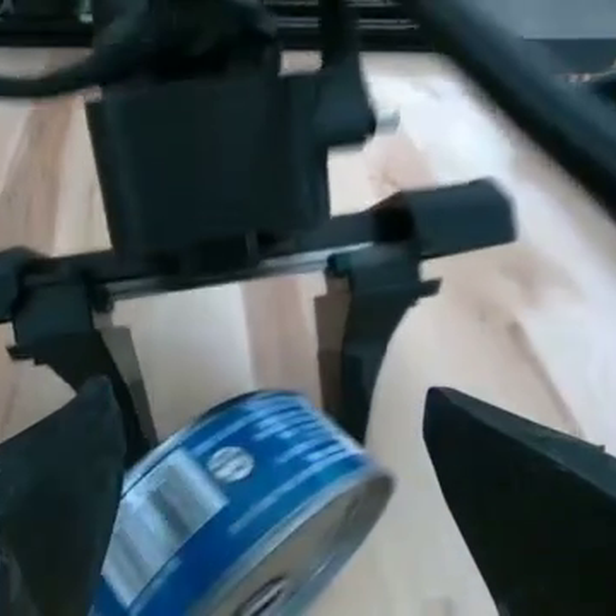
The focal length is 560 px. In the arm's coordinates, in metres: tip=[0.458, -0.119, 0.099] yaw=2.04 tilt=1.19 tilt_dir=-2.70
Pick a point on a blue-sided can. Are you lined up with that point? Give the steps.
Blue-sided can: at (254, 498)
Where the gripper would land if lowered vertically: (278, 437)
Offset right in the image ~ -0.005 m
Offset up in the image ~ -0.014 m
Image right, in the arm's axes = (cos(yaw), sin(yaw)) = (cos(2.04), sin(2.04)) = (-0.452, 0.892)
Image up, in the arm's axes = (-sin(yaw), cos(yaw)) = (-0.892, -0.452)
Move = offset right * image right + offset up * image up = -0.005 * (-0.452, 0.892) + (-0.014) * (-0.892, -0.452) = (0.015, 0.002) m
Goal = tip + move = (0.458, -0.119) + (0.015, 0.002) = (0.473, -0.117) m
Length of the move = sqrt(0.015**2 + 0.002**2) = 0.015 m
Lined up (within 0.02 m)? 0.015 < 0.02, so yes
